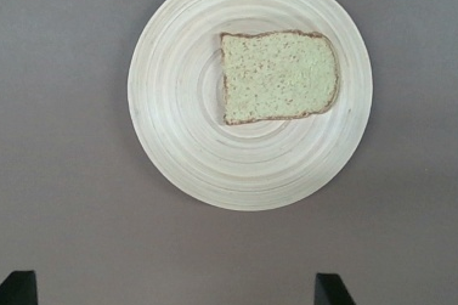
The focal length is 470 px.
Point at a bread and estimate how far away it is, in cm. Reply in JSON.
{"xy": [281, 74], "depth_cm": 58.9}
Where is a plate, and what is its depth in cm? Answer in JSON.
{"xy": [263, 165], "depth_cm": 61.7}
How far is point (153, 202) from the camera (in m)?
0.646
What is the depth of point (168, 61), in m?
0.600
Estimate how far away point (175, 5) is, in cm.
58.0
